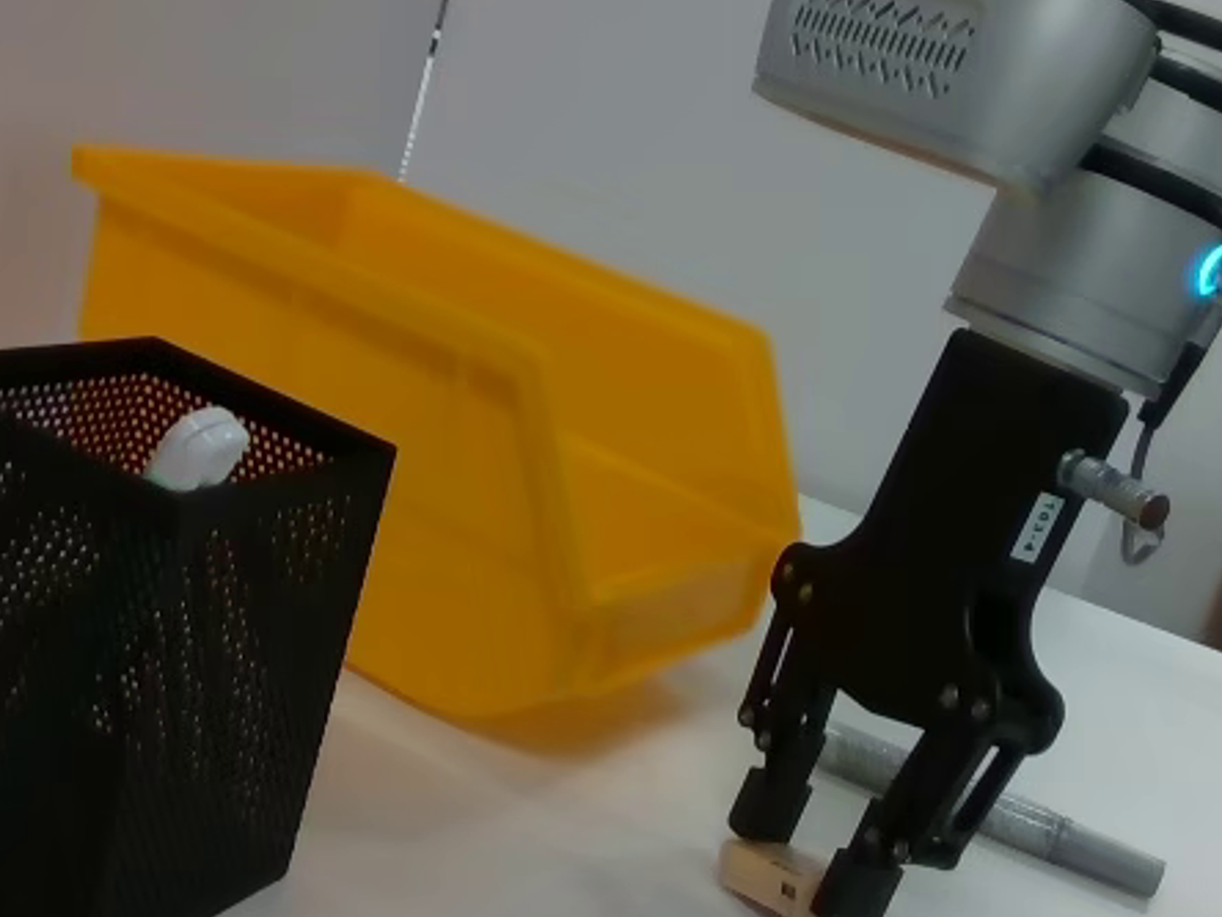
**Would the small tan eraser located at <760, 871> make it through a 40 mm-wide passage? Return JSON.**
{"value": true}

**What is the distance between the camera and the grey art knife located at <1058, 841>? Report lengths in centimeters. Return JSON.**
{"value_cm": 52.3}

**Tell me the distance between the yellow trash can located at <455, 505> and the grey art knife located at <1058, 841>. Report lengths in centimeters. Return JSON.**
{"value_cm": 21.6}

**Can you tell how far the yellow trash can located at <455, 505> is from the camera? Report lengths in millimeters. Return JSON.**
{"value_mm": 474}

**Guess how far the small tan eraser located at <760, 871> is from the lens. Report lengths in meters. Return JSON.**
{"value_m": 0.444}

